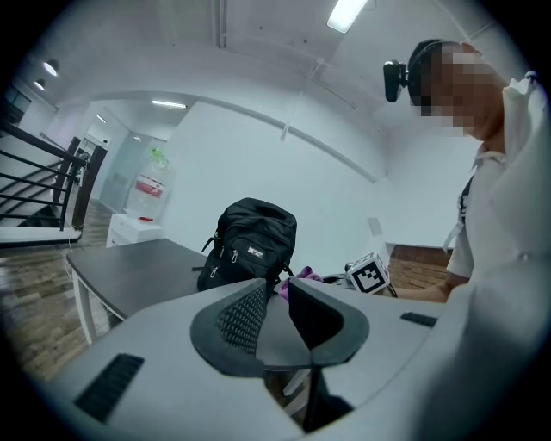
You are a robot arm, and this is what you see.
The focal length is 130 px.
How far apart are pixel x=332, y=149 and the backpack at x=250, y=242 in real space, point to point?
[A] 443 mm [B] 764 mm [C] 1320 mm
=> C
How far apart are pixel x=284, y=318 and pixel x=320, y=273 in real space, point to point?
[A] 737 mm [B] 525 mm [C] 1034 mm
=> A
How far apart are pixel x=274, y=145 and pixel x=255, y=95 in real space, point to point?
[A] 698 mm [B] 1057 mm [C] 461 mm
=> A
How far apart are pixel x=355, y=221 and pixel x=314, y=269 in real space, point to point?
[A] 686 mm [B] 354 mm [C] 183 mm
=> A
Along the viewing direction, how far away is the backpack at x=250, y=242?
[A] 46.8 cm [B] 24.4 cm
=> A
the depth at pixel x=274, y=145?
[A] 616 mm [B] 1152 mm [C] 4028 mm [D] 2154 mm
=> B
